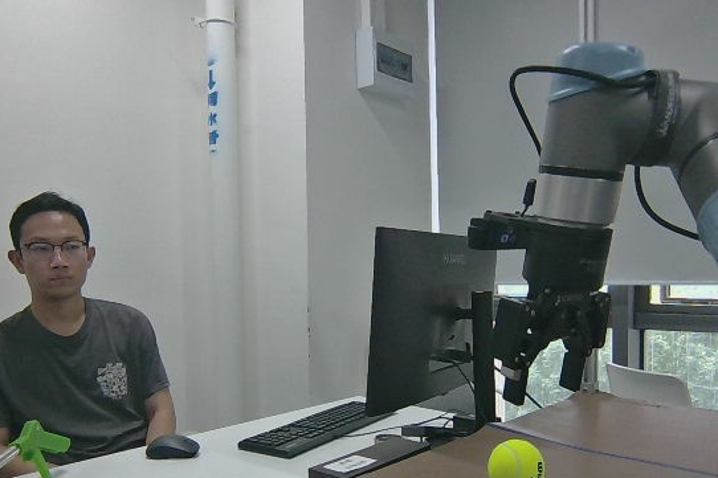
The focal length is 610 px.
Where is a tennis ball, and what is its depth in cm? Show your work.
Location: (517, 464)
Endpoints: (488, 468), (543, 468)
Apparent span = 543 - 488 = 55 px
True span ≈ 6.6 cm
Distance from the camera = focal length · true span / apparent span = 610 · 6.6 / 55 = 73.2 cm
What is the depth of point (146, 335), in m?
1.70
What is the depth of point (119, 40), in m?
2.43
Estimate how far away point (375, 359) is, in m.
1.00
